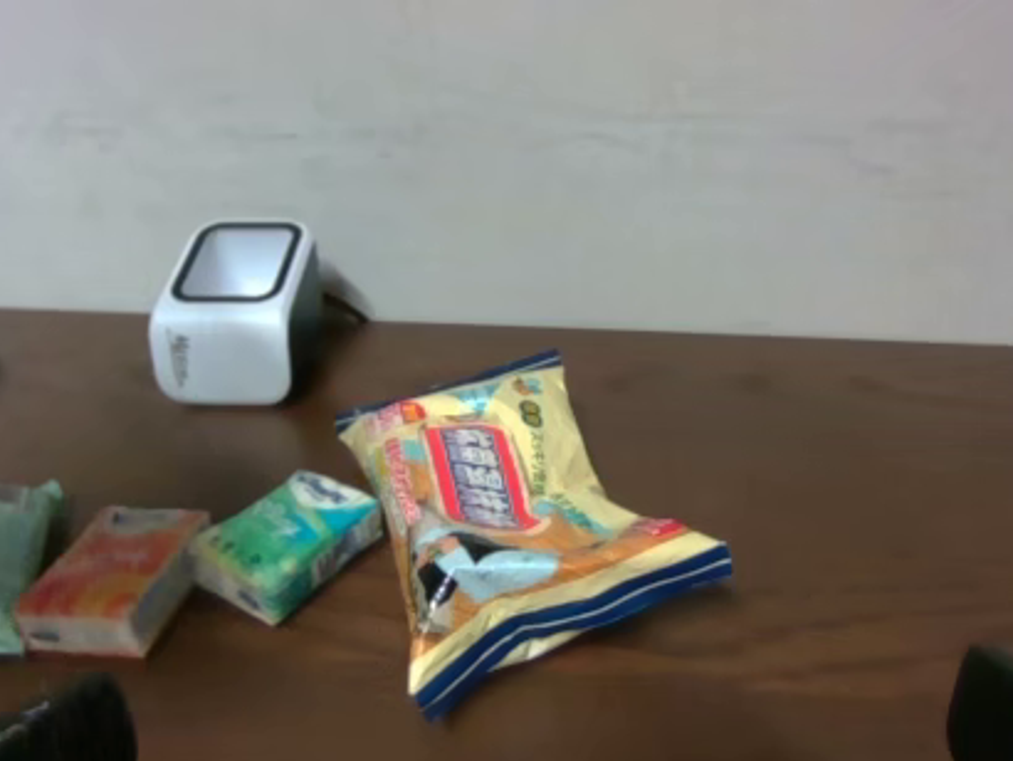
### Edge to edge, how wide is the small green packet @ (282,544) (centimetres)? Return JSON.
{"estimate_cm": 4.5}

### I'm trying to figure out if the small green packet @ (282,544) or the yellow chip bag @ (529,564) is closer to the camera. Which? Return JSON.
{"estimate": "yellow chip bag"}

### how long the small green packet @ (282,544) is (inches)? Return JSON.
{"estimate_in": 2.8}

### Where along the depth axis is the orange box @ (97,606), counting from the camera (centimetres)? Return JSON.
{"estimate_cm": 31.5}

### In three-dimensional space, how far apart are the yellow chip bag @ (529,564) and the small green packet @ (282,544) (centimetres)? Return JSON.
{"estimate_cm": 11.4}

